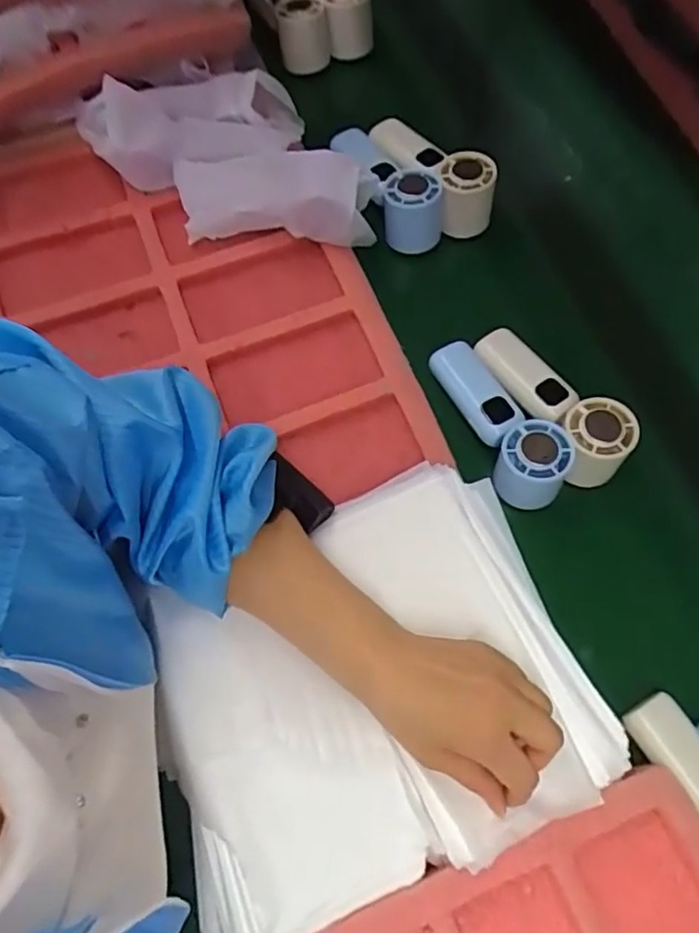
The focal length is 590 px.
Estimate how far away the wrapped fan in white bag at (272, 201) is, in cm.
54.1
